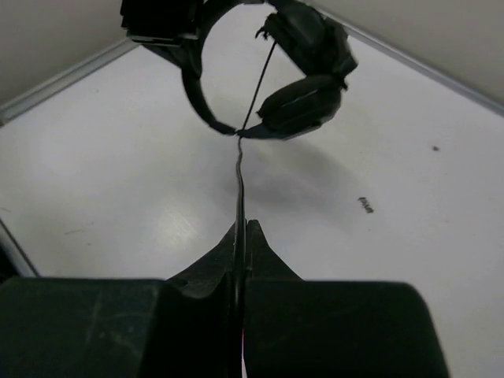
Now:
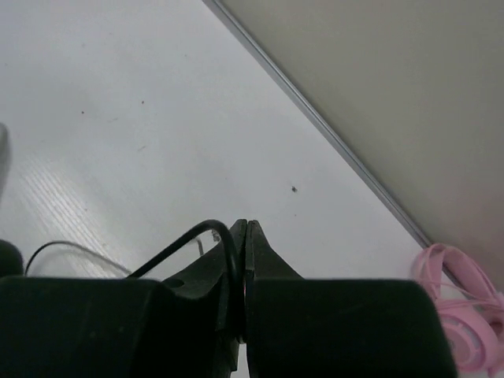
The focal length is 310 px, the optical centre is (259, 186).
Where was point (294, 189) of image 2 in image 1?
[435, 148]
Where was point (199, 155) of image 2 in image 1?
[329, 136]
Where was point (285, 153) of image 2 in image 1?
[414, 116]
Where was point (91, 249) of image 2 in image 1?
hidden
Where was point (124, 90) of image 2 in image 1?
[247, 96]
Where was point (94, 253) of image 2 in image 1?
hidden
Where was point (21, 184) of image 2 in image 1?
[189, 191]
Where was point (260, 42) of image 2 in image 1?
[353, 22]
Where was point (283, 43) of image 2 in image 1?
[380, 12]
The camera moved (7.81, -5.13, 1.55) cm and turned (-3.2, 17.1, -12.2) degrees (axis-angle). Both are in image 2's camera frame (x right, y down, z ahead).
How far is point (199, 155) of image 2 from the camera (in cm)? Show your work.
In image 1: (329, 136)
Lens distortion: small
Corrected for the turn = (329, 136) rotated by (3.2, -17.1, 12.2) degrees = (247, 126)
Shift in x = 247 - 199 = 48 px
Pixels from centre = 247 - 259 = -12 px
Depth = (focal length · move right - pixels from centre · move ahead) / shift = (310 · 7.81 - (-12) · 1.55) / 48 = (2421.1 - (-18.6)) / 48 = 2439.7 / 48 = 50.8 cm
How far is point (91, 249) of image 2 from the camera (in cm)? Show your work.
In image 1: hidden, so can't triangulate
Depth by eye ≈ 40.2 cm
